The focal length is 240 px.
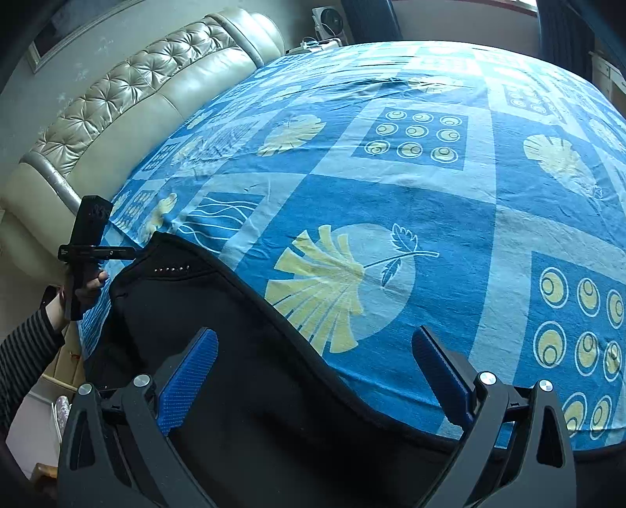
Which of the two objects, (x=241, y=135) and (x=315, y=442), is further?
(x=241, y=135)

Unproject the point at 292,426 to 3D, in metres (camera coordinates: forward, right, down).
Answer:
(0.128, -0.016, 0.106)

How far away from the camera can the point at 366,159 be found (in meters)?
0.260

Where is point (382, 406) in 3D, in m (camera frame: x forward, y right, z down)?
(0.127, 0.040, 0.090)

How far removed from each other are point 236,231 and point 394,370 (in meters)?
0.218

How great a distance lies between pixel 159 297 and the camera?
22.8 cm

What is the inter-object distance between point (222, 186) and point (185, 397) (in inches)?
13.26

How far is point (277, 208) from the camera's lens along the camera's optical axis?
261 millimetres

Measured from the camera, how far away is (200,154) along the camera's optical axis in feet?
1.628

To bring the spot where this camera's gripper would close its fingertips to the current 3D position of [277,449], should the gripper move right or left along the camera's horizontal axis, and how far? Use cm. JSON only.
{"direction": "left", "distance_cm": 2.7}

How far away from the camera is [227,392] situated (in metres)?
0.151

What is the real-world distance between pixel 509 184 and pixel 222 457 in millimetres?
344

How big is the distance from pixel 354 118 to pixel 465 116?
17.4cm

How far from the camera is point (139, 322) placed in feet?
0.688

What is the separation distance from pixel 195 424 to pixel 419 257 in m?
0.220

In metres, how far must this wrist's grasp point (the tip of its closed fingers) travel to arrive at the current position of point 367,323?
0.046

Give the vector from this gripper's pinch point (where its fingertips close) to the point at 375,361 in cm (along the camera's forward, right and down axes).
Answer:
(1.6, 3.6, 2.9)

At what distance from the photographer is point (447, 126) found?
25.0cm

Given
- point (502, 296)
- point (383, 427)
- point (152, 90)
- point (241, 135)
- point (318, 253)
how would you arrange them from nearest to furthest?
point (383, 427) → point (502, 296) → point (318, 253) → point (241, 135) → point (152, 90)

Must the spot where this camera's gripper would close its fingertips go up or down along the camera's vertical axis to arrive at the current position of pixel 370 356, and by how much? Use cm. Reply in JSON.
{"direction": "down", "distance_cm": 2.6}

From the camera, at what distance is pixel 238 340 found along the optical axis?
0.174 metres

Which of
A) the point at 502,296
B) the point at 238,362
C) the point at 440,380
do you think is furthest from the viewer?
the point at 238,362

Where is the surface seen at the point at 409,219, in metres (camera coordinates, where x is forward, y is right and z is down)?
(0.195, 0.079, -0.037)

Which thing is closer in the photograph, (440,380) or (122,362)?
(440,380)

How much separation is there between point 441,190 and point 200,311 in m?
0.254

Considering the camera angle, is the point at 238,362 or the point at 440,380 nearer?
the point at 440,380

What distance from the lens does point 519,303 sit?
12.4 centimetres
